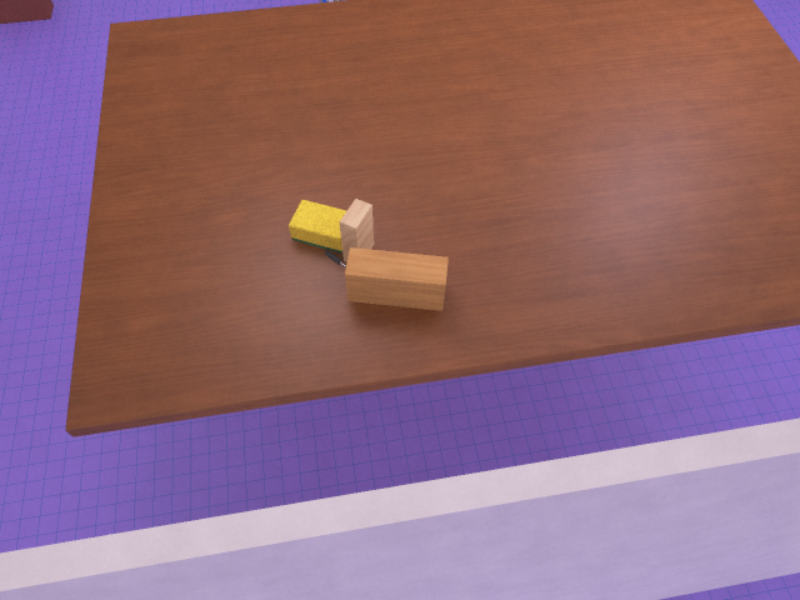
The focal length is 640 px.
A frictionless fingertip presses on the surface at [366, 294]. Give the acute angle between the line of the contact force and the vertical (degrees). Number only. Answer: 90
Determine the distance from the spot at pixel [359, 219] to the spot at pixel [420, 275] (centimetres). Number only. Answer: 12.7
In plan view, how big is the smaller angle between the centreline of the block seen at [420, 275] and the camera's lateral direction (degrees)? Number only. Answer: 7
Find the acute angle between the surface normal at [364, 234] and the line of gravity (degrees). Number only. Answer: 90
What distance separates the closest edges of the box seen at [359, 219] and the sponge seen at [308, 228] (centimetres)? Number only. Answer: 1.0
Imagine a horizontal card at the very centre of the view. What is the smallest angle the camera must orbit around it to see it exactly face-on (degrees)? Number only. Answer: 32
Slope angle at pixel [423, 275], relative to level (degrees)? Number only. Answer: 1
